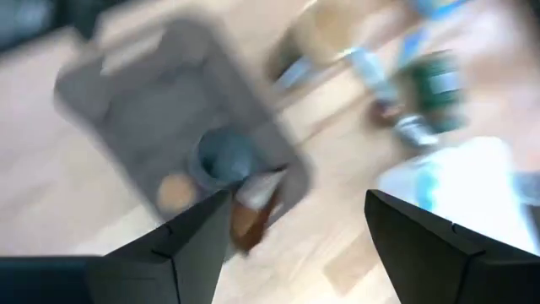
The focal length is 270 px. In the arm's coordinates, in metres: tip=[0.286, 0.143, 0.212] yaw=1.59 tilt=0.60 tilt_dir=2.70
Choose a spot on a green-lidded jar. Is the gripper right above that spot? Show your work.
Green-lidded jar: pixel (434, 71)
Going straight down, the gripper lands at: (226, 200)
Gap right in the image ≈ 0.259 m
Gap up in the image ≈ 0.167 m
Image right, in the arm's axes = (cos(yaw), sin(yaw)) = (cos(1.59), sin(1.59)) = (-0.019, 1.000)
Image up, in the arm's axes = (-sin(yaw), cos(yaw)) = (-1.000, -0.019)
Move = gap right × image right + gap up × image up = 0.259 × (-0.019, 1.000) + 0.167 × (-1.000, -0.019) = (-0.172, 0.256) m
New position = tip + move = (0.286, 0.143) + (-0.172, 0.256) = (0.114, 0.399) m
Length of the move = √((-0.172)² + 0.256²) = 0.308 m
Lined up (within 0.02 m)? 0.308 ≥ 0.02, so no
